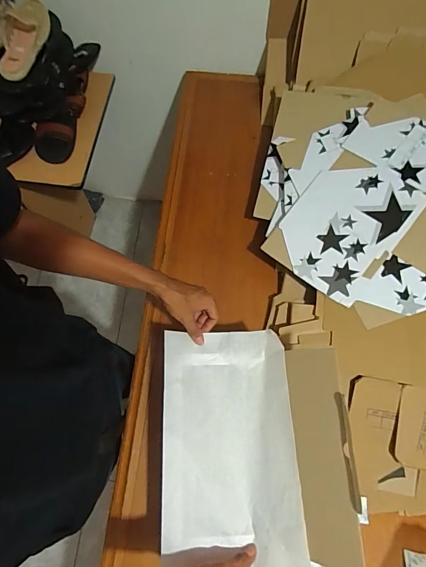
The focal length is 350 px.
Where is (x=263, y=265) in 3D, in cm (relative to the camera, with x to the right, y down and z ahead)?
(10.7, -4.1, 79.0)

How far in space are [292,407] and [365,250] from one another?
0.335 metres

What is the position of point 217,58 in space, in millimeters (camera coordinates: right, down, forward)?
(10, -649, 1004)

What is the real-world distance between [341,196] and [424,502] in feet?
1.860

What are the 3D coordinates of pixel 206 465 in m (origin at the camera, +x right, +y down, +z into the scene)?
(-0.013, 0.280, 0.550)

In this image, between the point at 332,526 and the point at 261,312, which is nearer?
the point at 332,526

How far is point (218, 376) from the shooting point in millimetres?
601

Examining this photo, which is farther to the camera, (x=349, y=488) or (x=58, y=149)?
(x=58, y=149)

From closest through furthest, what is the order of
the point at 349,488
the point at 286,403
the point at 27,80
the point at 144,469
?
1. the point at 349,488
2. the point at 286,403
3. the point at 144,469
4. the point at 27,80

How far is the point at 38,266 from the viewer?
0.480 meters

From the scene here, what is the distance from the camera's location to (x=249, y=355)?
61.8cm

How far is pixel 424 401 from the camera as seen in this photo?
64.2cm

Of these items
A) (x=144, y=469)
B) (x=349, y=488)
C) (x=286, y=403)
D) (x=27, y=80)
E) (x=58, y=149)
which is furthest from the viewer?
(x=58, y=149)

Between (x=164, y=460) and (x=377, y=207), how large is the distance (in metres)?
0.604

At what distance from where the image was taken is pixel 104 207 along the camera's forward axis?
5.365 feet

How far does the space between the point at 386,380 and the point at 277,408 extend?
0.215 m

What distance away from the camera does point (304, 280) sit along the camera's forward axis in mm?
706

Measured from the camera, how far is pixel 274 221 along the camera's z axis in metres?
0.752

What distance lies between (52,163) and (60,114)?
13.8 cm

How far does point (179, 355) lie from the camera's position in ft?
1.969

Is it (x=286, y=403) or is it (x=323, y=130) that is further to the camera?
(x=323, y=130)

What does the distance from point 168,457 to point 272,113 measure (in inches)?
31.71

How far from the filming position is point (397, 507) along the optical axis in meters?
0.649
